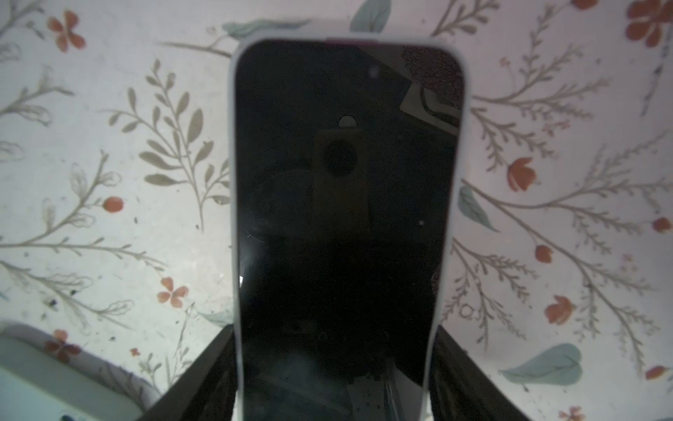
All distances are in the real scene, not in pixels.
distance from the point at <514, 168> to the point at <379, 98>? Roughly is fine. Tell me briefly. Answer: I'd say 56mm.
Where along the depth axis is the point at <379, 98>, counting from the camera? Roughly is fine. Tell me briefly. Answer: That's 81mm.
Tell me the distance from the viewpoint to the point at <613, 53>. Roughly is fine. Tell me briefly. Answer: Estimated at 80mm.
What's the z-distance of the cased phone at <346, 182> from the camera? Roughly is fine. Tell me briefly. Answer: The cased phone at <346, 182> sits about 85mm away.
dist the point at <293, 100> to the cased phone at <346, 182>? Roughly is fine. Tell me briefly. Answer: Around 32mm, point to point.
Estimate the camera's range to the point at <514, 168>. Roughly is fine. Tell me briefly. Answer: It's 87mm away.
